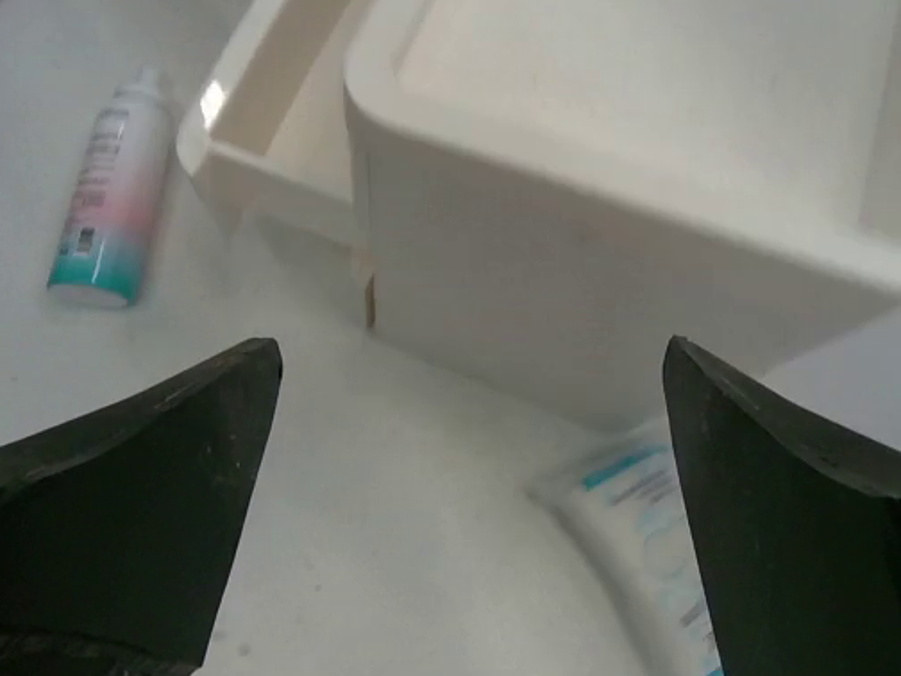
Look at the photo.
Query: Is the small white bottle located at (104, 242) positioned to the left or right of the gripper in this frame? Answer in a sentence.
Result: To center on the small white bottle located at (104, 242), the arm must translate left.
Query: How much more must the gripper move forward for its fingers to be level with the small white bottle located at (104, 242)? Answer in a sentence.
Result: In the pointing direction, the distance still to close between the jaws and the small white bottle located at (104, 242) is 18.2 cm.
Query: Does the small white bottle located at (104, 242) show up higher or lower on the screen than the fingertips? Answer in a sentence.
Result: The small white bottle located at (104, 242) is higher in the image.
